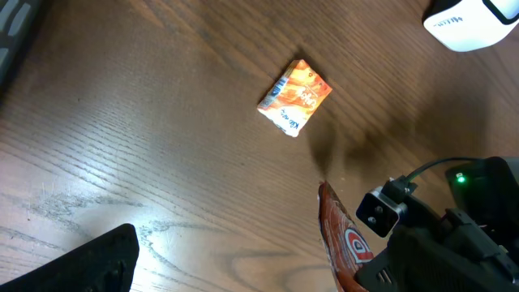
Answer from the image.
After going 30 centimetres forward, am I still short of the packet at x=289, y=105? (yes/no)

No

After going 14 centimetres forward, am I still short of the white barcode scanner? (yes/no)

Yes

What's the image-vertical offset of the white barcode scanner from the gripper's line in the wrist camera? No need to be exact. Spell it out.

Seven centimetres up

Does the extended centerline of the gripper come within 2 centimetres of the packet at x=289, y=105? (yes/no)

No

